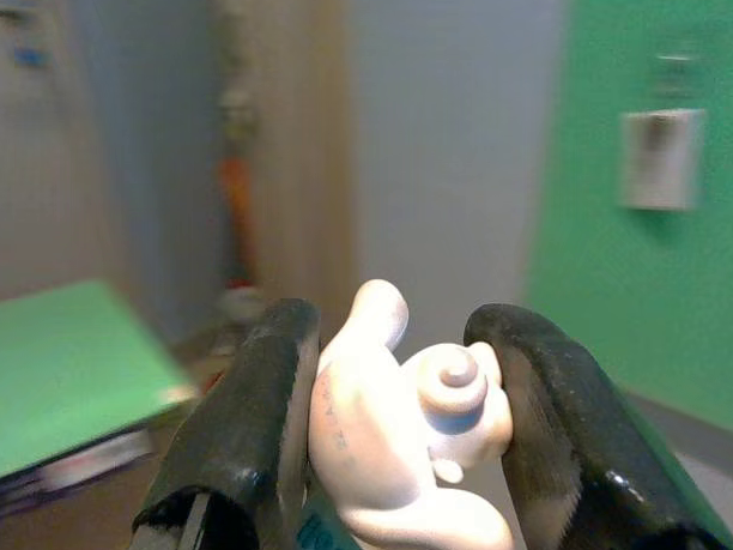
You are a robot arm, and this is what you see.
What's the range from the camera to the point at (88, 298)? Roughly is fine.
~84 centimeters
What's the camera's distance to the white figurine keychain at pixel (401, 440)? Roughly is fine.
~7 centimeters
Give me the depth of the point at (496, 90). Roughly is fine.
~51 centimeters
